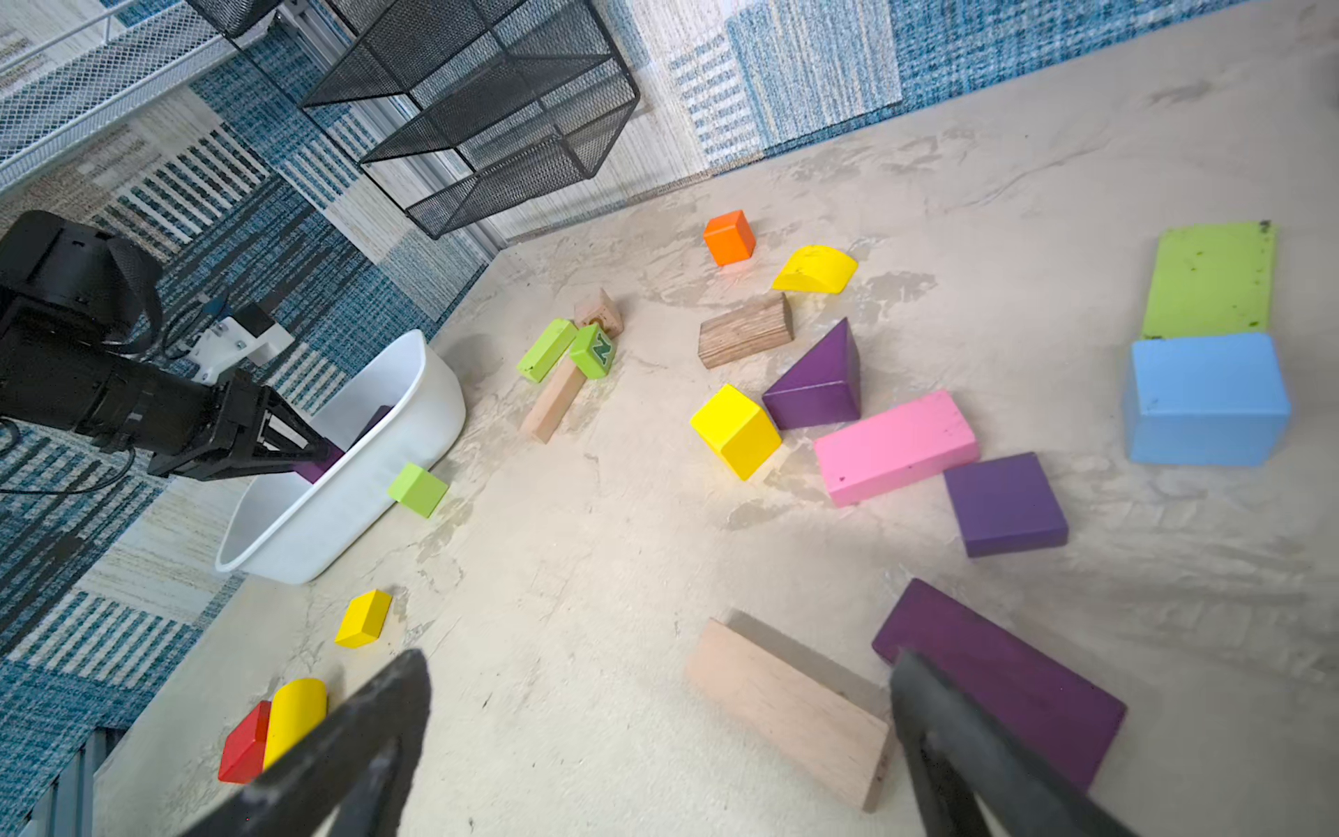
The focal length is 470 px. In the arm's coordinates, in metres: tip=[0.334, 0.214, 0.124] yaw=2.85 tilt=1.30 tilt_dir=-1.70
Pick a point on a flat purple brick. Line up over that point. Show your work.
Flat purple brick: at (1015, 667)
Going straight down, the gripper lands at: (813, 778)
Error right in the image ~ 0.068 m
Error up in the image ~ 0.020 m
Image right, in the arm's axes = (cos(yaw), sin(yaw)) = (cos(2.85), sin(2.85)) = (-0.958, 0.287)
Image up, in the arm's axes = (-sin(yaw), cos(yaw)) = (-0.287, -0.958)
Move = error right * image right + error up * image up = 0.068 * (-0.958, 0.287) + 0.020 * (-0.287, -0.958) = (-0.071, 0.000) m
New position = tip + move = (0.334, 0.214) + (-0.071, 0.000) = (0.263, 0.214) m
Length of the move = sqrt((-0.071)**2 + 0.000**2) = 0.071 m
Lined up before moving (within 0.02 m)? 0.071 >= 0.02, so no
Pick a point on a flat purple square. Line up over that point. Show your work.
Flat purple square: at (1006, 504)
Going straight down, the gripper lands at: (813, 778)
Error right in the image ~ 0.087 m
Error up in the image ~ 0.068 m
Image right, in the arm's axes = (cos(yaw), sin(yaw)) = (cos(2.85), sin(2.85)) = (-0.958, 0.287)
Image up, in the arm's axes = (-sin(yaw), cos(yaw)) = (-0.287, -0.958)
Move = error right * image right + error up * image up = 0.087 * (-0.958, 0.287) + 0.068 * (-0.287, -0.958) = (-0.103, -0.040) m
New position = tip + move = (0.334, 0.214) + (-0.103, -0.040) = (0.231, 0.174) m
Length of the move = sqrt((-0.103)**2 + (-0.040)**2) = 0.110 m
Lined up before moving (within 0.02 m)? 0.110 >= 0.02, so no
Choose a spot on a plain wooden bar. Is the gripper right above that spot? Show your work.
Plain wooden bar: at (789, 713)
Going straight down, the gripper lands at: (813, 778)
Error right in the image ~ -0.005 m
Error up in the image ~ 0.018 m
Image right, in the arm's axes = (cos(yaw), sin(yaw)) = (cos(2.85), sin(2.85)) = (-0.958, 0.287)
Image up, in the arm's axes = (-sin(yaw), cos(yaw)) = (-0.287, -0.958)
Move = error right * image right + error up * image up = -0.005 * (-0.958, 0.287) + 0.018 * (-0.287, -0.958) = (0.000, -0.019) m
New position = tip + move = (0.334, 0.214) + (0.000, -0.019) = (0.334, 0.195) m
Length of the move = sqrt(0.000**2 + (-0.019)**2) = 0.019 m
Lined up (within 0.02 m)? 0.019 < 0.02, so yes
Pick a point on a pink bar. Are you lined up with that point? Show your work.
Pink bar: at (895, 446)
Going straight down, the gripper lands at: (813, 778)
Error right in the image ~ 0.062 m
Error up in the image ~ 0.104 m
Image right, in the arm's axes = (cos(yaw), sin(yaw)) = (cos(2.85), sin(2.85)) = (-0.958, 0.287)
Image up, in the arm's axes = (-sin(yaw), cos(yaw)) = (-0.287, -0.958)
Move = error right * image right + error up * image up = 0.062 * (-0.958, 0.287) + 0.104 * (-0.287, -0.958) = (-0.089, -0.082) m
New position = tip + move = (0.334, 0.214) + (-0.089, -0.082) = (0.245, 0.132) m
Length of the move = sqrt((-0.089)**2 + (-0.082)**2) = 0.121 m
Lined up (within 0.02 m)? 0.121 >= 0.02, so no
